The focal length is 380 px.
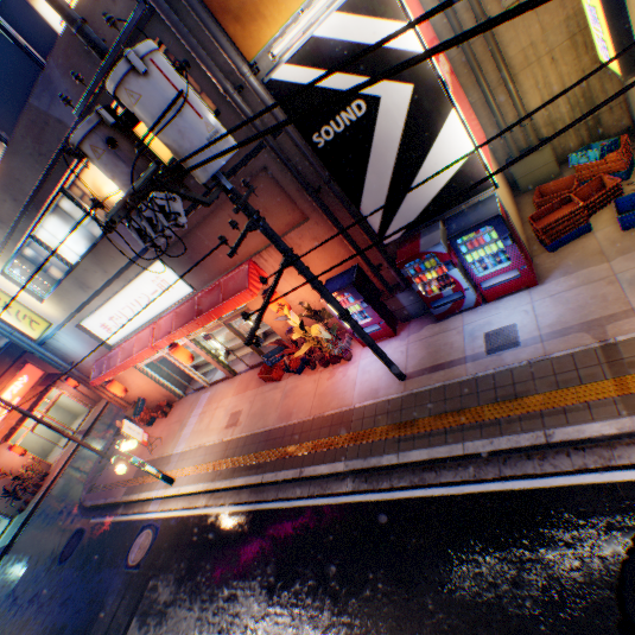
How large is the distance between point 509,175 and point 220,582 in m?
13.3

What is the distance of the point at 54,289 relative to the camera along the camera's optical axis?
14.0 m

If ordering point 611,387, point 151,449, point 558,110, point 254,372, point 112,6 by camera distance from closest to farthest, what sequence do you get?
point 611,387 → point 112,6 → point 558,110 → point 254,372 → point 151,449

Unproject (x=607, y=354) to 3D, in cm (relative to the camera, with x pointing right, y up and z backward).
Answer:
(489, -63, -644)

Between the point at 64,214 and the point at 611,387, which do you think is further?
the point at 64,214

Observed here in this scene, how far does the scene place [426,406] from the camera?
8143 millimetres

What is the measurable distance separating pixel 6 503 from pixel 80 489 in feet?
23.8

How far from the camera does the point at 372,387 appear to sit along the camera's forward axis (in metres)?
9.66

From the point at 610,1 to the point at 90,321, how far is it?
17.4 m

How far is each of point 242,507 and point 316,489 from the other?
2585 millimetres

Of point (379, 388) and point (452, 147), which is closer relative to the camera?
point (452, 147)

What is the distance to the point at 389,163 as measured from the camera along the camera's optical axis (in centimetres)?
793

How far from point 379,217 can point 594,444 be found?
592 centimetres

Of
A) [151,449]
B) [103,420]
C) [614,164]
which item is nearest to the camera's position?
[614,164]

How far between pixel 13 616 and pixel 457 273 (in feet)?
66.9

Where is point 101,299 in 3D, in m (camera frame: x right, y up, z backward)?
(-7.70, 0.62, -13.51)

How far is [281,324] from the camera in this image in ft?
40.7

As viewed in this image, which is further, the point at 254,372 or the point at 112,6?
the point at 254,372

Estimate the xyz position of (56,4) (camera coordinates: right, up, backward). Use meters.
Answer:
(-3.50, 4.20, -5.15)

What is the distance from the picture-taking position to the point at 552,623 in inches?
189

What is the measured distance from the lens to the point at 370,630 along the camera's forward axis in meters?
6.11

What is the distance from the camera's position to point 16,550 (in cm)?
1910

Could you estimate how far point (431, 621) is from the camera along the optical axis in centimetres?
566
